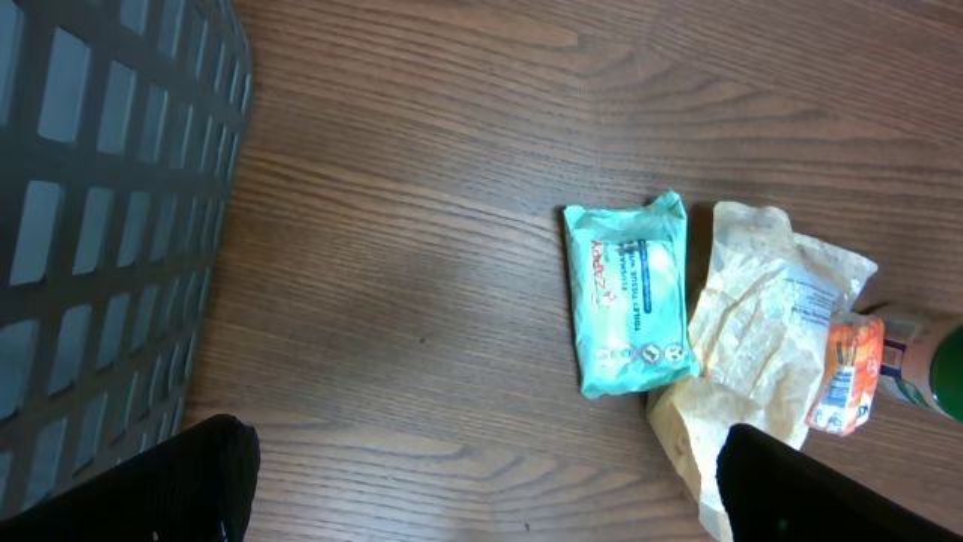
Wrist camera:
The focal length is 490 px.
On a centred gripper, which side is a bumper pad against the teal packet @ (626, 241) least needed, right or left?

Left

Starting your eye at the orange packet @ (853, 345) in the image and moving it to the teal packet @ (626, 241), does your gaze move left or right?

Left

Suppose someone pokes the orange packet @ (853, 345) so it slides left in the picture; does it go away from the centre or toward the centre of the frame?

Toward the centre

